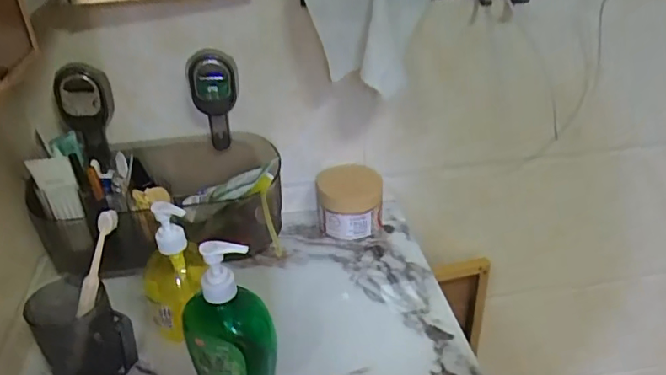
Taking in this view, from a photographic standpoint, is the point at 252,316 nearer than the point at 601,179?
Yes

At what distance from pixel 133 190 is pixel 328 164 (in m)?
0.288

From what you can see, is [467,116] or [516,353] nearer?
[467,116]

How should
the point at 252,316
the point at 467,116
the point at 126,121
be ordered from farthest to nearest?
1. the point at 467,116
2. the point at 126,121
3. the point at 252,316

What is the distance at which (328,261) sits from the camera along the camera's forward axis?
0.771 m

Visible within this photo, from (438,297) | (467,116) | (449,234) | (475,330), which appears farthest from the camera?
(475,330)

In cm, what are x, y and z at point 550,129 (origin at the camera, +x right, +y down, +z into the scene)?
(33.5, -8.9, 83.7)

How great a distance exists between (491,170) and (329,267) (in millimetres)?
322

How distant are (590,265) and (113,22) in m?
0.917

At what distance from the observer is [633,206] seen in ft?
3.225

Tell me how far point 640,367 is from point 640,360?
24 mm

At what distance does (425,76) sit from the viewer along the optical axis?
750 mm

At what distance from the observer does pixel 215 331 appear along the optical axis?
51.1 cm

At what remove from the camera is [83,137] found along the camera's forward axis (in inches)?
29.64

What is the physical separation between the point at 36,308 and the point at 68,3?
0.347 metres

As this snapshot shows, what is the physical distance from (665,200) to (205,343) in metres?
0.873

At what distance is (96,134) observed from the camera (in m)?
0.763

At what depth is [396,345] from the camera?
2.083 feet

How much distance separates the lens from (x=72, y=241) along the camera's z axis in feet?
2.356

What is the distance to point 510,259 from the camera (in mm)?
1010

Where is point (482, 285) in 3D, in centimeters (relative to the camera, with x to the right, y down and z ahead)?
(28.6, 18.7, 103.7)

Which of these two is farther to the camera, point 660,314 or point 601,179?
point 660,314

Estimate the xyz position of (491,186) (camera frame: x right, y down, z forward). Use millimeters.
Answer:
(265, -1, 909)
